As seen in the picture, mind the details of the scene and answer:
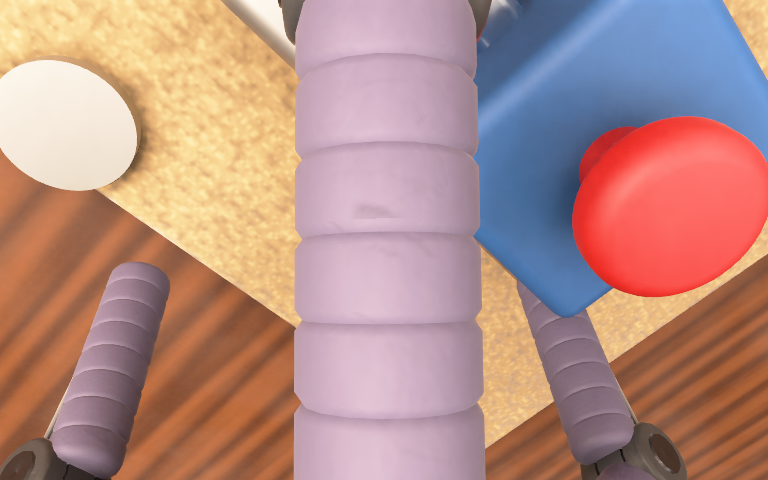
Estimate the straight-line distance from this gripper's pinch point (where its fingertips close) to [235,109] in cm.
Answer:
6.3

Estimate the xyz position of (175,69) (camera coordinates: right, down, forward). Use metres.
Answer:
(-0.058, -0.047, 0.167)

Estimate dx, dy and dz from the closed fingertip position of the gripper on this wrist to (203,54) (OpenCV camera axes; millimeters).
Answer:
(-43, -39, 35)

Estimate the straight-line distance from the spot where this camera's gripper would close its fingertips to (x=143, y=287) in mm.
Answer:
53

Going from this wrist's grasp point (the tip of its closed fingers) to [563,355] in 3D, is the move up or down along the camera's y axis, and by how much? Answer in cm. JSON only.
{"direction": "down", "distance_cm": 3.7}

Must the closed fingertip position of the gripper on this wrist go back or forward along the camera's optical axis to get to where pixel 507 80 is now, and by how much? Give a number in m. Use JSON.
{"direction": "back", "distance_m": 0.034}

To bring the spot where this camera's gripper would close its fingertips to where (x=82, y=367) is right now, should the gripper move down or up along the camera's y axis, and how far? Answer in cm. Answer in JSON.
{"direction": "down", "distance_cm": 3.8}

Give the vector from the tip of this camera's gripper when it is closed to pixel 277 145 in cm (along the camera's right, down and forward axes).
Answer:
(-2.5, -1.7, 5.1)

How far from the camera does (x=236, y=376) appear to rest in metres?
0.246

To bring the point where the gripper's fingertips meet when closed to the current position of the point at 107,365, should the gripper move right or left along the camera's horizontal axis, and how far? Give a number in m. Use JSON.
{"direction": "left", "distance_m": 0.049}

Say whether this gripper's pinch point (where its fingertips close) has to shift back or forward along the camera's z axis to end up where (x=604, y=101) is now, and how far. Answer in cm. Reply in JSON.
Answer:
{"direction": "back", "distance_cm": 3.3}

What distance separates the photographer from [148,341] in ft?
0.428

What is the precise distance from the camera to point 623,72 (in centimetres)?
9.5

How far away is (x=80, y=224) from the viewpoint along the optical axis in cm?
20.3

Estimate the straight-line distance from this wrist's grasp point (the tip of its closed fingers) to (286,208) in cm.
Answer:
6.7

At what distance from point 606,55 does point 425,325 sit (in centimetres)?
7.2

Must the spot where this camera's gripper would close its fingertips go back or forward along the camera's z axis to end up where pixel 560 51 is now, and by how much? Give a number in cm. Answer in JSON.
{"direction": "back", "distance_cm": 3.7}

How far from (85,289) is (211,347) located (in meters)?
0.051

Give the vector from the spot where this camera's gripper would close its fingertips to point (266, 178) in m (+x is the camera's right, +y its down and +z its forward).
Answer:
(-0.030, -0.007, 0.057)

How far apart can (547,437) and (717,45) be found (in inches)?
9.18
